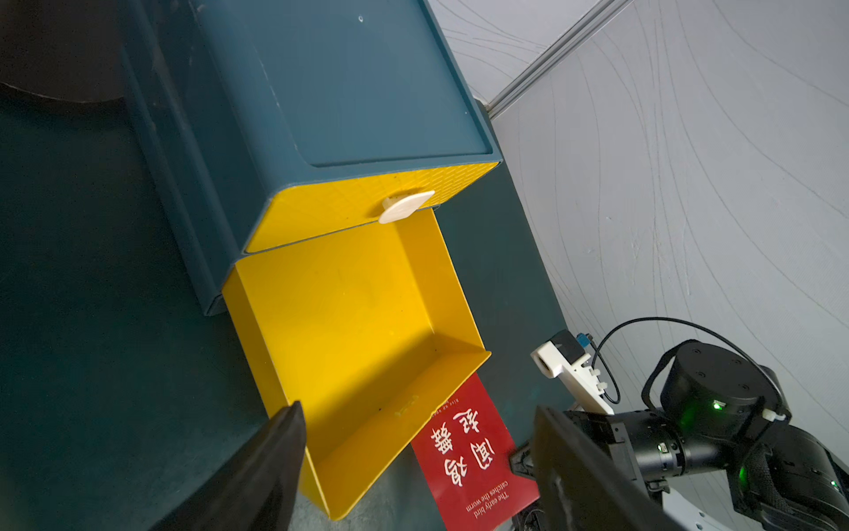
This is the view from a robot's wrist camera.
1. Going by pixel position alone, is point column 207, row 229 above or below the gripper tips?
above
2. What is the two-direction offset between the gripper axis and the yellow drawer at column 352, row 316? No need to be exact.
2 inches left, then 3 inches down
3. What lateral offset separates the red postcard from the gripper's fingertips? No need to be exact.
2 inches right
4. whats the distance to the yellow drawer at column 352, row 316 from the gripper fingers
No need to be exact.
roughly 7 inches
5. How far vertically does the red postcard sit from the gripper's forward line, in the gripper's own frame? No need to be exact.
8 inches down
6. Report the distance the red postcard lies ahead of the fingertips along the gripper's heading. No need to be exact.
roughly 5 inches
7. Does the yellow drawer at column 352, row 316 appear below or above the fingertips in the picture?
above
